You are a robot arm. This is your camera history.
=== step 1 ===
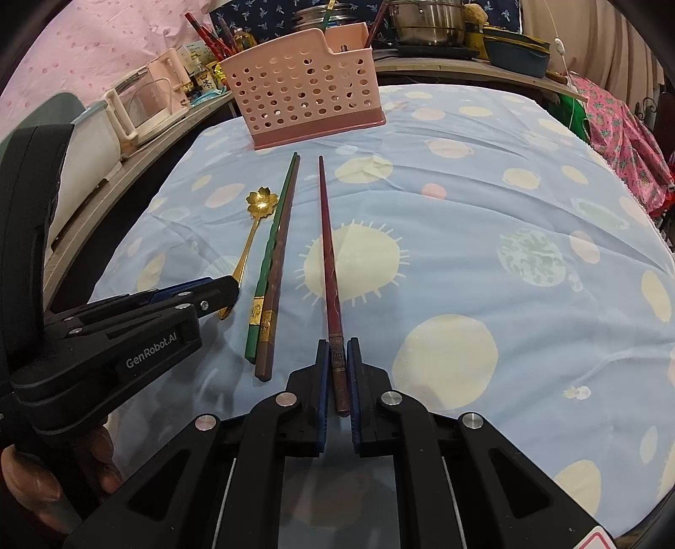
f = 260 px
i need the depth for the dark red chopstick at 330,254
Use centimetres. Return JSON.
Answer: {"answer_cm": 16.6}
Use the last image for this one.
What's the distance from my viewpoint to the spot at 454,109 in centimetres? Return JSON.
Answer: {"answer_cm": 29.1}
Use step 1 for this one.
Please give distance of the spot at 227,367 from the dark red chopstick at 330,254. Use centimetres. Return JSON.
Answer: {"answer_cm": 9.4}
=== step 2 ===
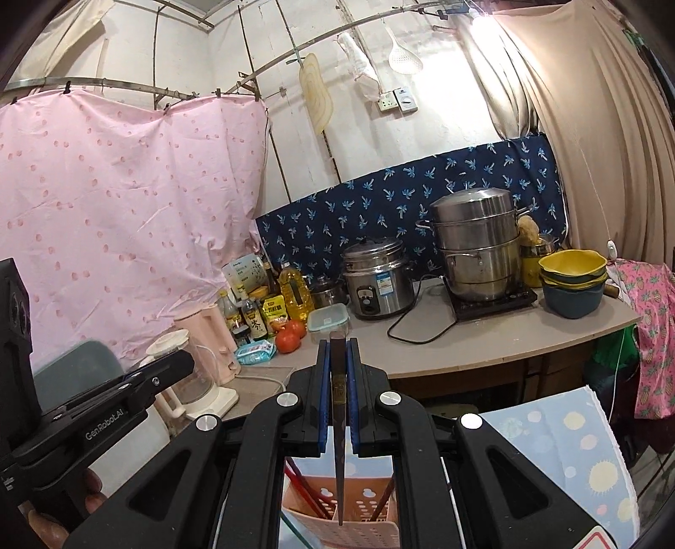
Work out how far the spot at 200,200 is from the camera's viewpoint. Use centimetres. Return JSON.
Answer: {"answer_cm": 96.2}
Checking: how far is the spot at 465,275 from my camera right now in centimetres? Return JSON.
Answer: {"answer_cm": 71.7}
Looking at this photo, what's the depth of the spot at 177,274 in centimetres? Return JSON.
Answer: {"answer_cm": 80.8}
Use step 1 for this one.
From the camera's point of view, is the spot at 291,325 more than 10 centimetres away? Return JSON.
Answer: {"answer": true}
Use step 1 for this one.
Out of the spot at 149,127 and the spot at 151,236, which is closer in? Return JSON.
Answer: {"answer": "spot at 151,236"}
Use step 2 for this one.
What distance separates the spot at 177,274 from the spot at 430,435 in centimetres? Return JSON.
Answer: {"answer_cm": 96.3}
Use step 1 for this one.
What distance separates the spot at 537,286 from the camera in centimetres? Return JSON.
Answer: {"answer_cm": 12.2}
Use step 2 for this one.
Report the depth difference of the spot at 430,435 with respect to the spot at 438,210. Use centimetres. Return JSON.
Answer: {"answer_cm": -66.1}
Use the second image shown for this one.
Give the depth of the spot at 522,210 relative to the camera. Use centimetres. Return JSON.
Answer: {"answer_cm": 78.8}
